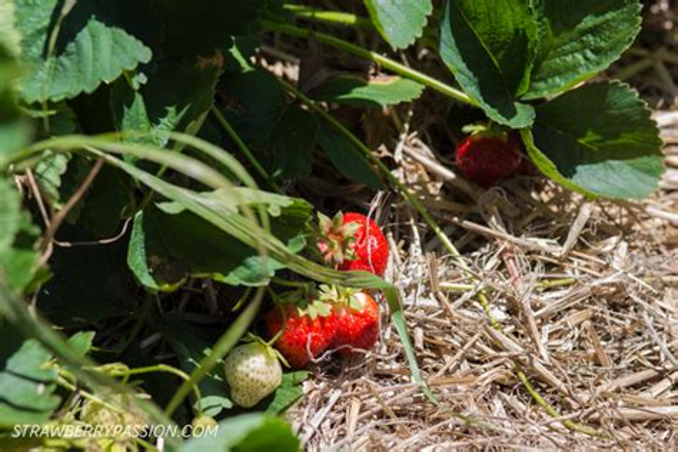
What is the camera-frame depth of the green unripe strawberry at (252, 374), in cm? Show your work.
Edges: (252, 341), (252, 407)
Actual size parallel to the image plane ~ 3.0 cm
Size in the image = 407 - 341 = 66 px
Focal length ~ 2200 px
Depth = focal length * actual size / size in the image = 2200 * 3.0 / 66 = 100.0 cm
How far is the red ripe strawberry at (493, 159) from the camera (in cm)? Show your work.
Edges: (455, 155), (522, 155)
Actual size parallel to the image plane ~ 3.5 cm
Size in the image = 522 - 455 = 67 px
Depth = focal length * actual size / size in the image = 2200 * 3.5 / 67 = 114.9 cm
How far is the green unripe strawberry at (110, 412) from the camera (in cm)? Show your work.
Edges: (80, 414), (146, 414)
Actual size parallel to the image plane ~ 2.9 cm
Size in the image = 146 - 80 = 66 px
Depth = focal length * actual size / size in the image = 2200 * 2.9 / 66 = 96.7 cm
